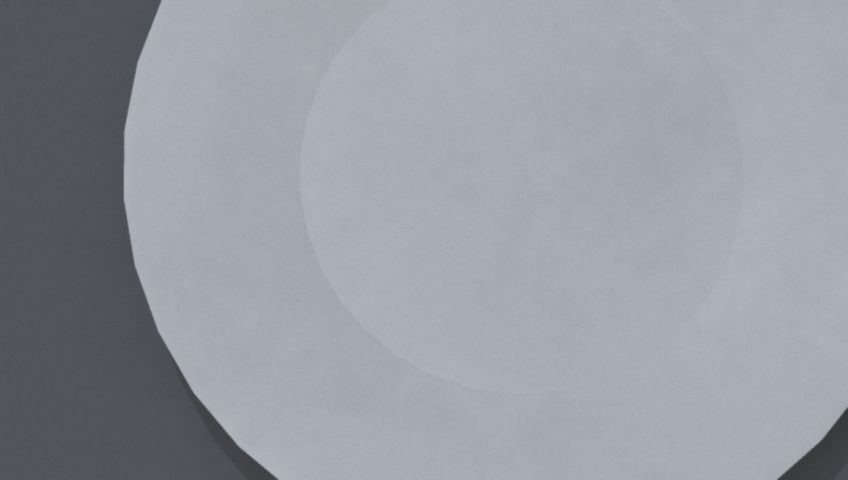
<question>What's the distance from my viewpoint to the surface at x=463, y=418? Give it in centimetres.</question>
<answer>Approx. 52.4 centimetres.</answer>
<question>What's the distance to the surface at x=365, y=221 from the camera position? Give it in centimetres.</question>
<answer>Approx. 53.7 centimetres.</answer>
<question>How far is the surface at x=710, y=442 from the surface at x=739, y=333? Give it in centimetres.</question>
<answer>Approx. 3.0 centimetres.</answer>
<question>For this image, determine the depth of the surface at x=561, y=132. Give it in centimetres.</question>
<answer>Approx. 54.0 centimetres.</answer>
